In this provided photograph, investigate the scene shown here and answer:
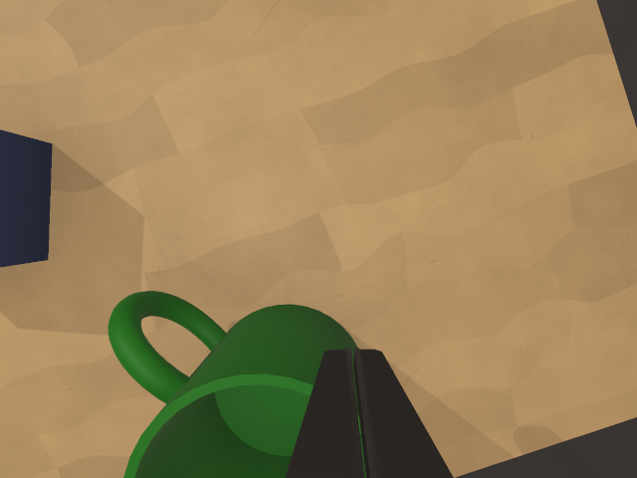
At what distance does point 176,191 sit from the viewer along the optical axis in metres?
0.195

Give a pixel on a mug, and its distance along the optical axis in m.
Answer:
(232, 415), 0.196 m

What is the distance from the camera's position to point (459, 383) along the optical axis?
7.79 inches

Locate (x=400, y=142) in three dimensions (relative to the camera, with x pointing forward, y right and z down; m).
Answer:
(0.192, 0.039, -0.046)

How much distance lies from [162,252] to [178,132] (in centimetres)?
5.8

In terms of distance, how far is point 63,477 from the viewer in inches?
8.02

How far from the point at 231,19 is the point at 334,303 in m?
0.144

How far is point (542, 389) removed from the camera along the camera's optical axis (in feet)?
0.648

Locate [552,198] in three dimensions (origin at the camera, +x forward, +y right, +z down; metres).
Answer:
(0.192, 0.112, -0.019)

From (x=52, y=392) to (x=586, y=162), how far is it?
0.932ft

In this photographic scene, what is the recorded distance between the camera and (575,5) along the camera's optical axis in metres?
0.187

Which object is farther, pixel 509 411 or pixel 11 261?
pixel 509 411

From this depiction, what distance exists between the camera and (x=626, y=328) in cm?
19.5

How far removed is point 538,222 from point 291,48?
144 millimetres

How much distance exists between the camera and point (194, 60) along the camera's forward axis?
7.54 inches

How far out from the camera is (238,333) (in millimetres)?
161
